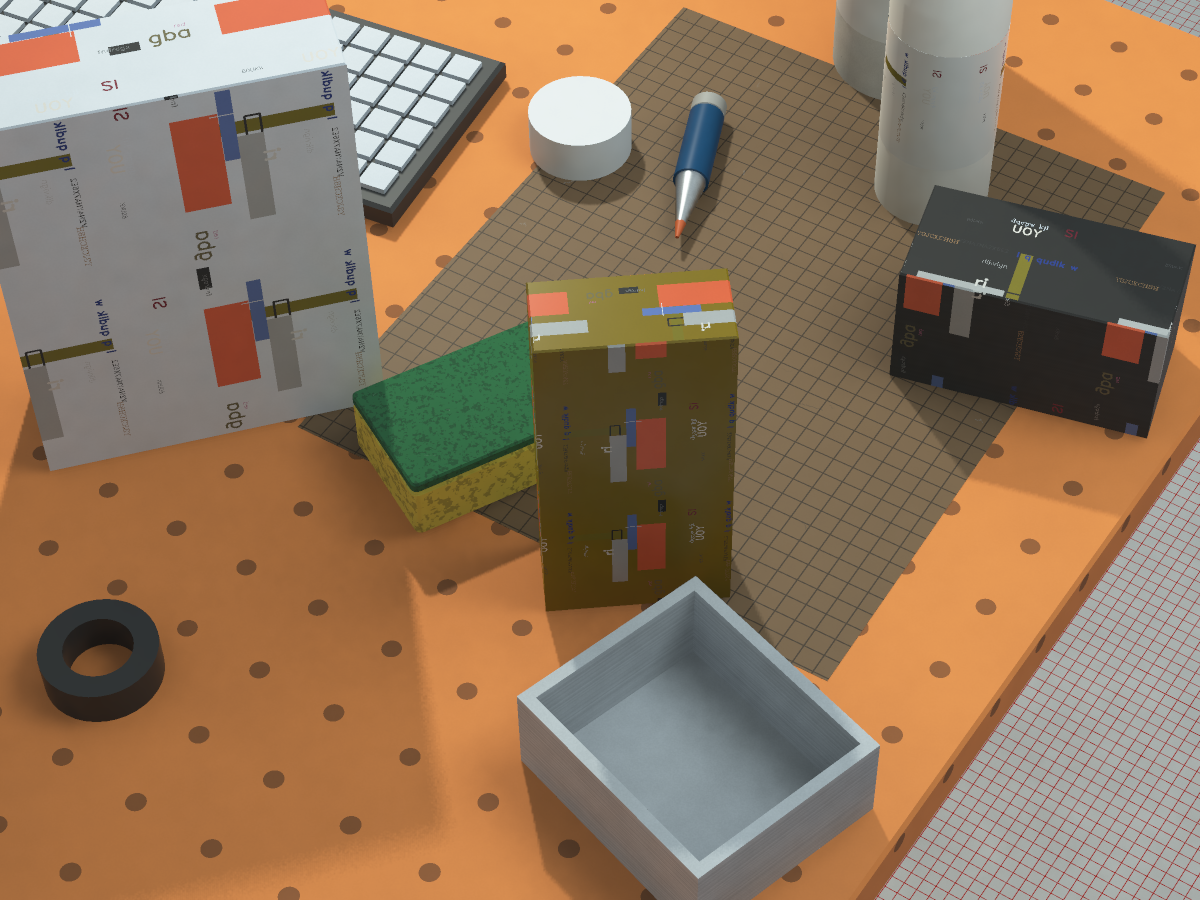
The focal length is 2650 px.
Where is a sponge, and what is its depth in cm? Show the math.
Position in the image: (453, 429)
Edges: (434, 360), (491, 502)
Span in the image = √((491 − 434)² + (502 − 360)²) = 153 px
True span ≈ 7.5 cm
Distance = focal length × true span / span in the image = 2650 × 7.5 / 153 = 129.9 cm
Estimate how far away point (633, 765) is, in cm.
116.0
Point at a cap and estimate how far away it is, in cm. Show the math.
Position in the image: (580, 128)
Edges: (529, 130), (630, 126)
Span in the image = √((630 − 529)² + (130 − 126)²) = 101 px
True span ≈ 5.3 cm
Distance = focal length × true span / span in the image = 2650 × 5.3 / 101 = 139.1 cm
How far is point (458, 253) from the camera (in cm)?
137.3
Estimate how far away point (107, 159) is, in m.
1.146
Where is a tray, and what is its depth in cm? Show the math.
Position in the image: (697, 751)
Edges: (594, 644), (804, 859)
Span in the image = √((804 − 594)² + (859 − 644)²) = 301 px
True span ≈ 12.8 cm
Distance = focal length × true span / span in the image = 2650 × 12.8 / 301 = 112.7 cm
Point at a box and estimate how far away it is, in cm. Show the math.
Position in the image: (1039, 310)
Edges: (899, 278), (1174, 342)
Span in the image = √((1174 − 899)² + (342 − 278)²) = 282 px
True span ≈ 13.1 cm
Distance = focal length × true span / span in the image = 2650 × 13.1 / 282 = 123.1 cm
